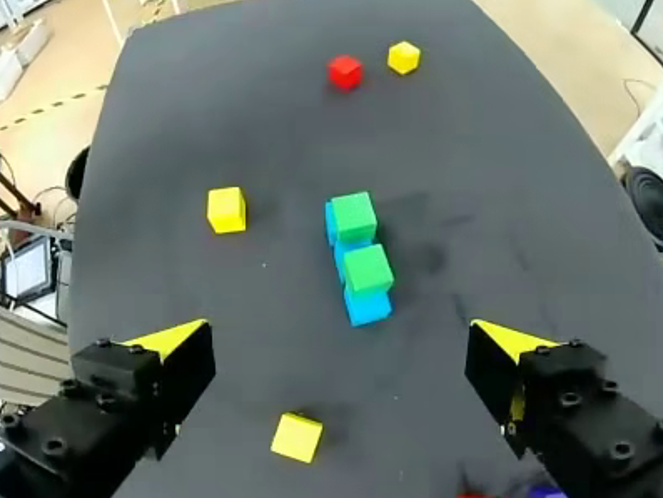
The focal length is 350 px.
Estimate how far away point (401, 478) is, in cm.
21.4
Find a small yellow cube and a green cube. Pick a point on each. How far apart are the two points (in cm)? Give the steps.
Small yellow cube: at (403, 59), depth ≈ 44.2 cm
Green cube: at (366, 268), depth ≈ 25.0 cm
Difference in the image plane ≈ 24.5 cm
Depth difference = 44.2 - 25.0 = 19.2 cm
Distance = sqrt(difference in the image plane^2 + depth difference^2) = sqrt(24.5^2 + 19.2^2) = 31.1 cm
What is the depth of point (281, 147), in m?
0.38
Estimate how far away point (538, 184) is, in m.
0.37
